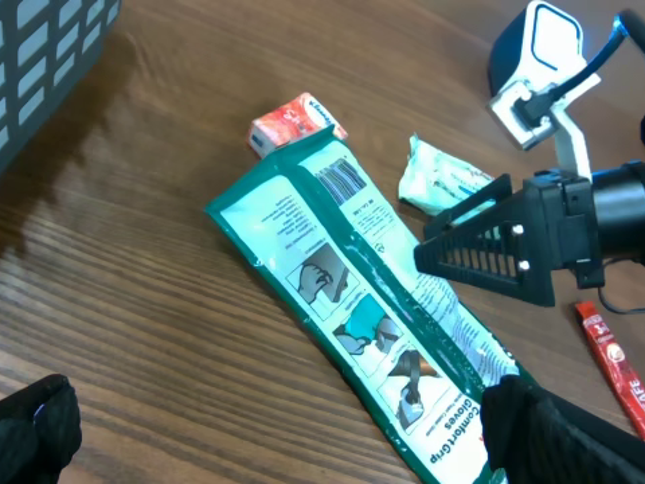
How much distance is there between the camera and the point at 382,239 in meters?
0.332

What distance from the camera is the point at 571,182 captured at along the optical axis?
0.256 m

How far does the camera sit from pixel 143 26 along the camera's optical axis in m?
0.377

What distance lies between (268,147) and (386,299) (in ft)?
0.491

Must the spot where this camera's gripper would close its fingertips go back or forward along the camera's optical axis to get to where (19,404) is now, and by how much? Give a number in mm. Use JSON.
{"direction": "back", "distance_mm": 22}

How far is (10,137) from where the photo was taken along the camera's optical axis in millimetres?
244

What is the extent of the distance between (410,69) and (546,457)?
0.515 metres

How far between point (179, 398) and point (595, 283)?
251 millimetres

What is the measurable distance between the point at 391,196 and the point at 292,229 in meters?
0.136

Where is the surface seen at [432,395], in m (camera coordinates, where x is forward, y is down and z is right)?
(0.311, 0.108, 0.076)

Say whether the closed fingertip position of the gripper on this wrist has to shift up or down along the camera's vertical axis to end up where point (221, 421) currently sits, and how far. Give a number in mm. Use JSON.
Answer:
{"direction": "down", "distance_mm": 72}

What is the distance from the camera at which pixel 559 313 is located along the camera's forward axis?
1.405 ft

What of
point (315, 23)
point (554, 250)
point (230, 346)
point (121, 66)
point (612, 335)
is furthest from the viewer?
point (315, 23)

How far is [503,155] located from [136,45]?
1.335ft

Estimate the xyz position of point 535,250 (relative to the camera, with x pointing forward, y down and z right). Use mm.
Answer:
(253, 5, 118)

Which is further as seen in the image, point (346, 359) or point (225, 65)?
point (225, 65)

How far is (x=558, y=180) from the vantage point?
0.848ft

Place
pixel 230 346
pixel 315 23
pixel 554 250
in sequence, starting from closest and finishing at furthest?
1. pixel 554 250
2. pixel 230 346
3. pixel 315 23

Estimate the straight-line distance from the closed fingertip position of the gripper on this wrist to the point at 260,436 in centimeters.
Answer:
18.4

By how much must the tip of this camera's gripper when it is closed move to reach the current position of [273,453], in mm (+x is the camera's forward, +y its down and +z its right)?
(161, 92, -21)

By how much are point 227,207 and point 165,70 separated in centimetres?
16.3

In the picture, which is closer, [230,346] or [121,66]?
[230,346]

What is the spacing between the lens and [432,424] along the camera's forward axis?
0.303 m

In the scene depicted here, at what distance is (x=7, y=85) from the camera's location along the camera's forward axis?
0.209 metres

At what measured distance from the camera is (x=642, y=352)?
1.489 feet

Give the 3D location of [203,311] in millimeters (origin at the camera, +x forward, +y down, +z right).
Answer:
(278, 45, -78)
